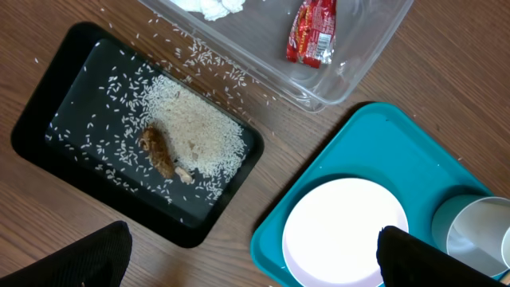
<question>By how much, and which way, is the teal tray at (x=381, y=151) off to the side of the gripper? Measure in cm.</question>
<answer>Approximately 18 centimeters right.</answer>
<question>How far left/right must the TCP travel to sit in line with the white plate at (x=339, y=218)? Measure in cm.</question>
<answer>Roughly 13 centimeters right for the white plate at (x=339, y=218).</answer>
<question>Compared with the jaws, is the black tray at (x=68, y=98) on the left or the right?</question>
<answer>Left for the black tray at (x=68, y=98).</answer>
<question>What's the approach distance from the fingertips to the teal tray at (x=381, y=151)? Measure in cm.</question>
<answer>27 centimeters more.</answer>
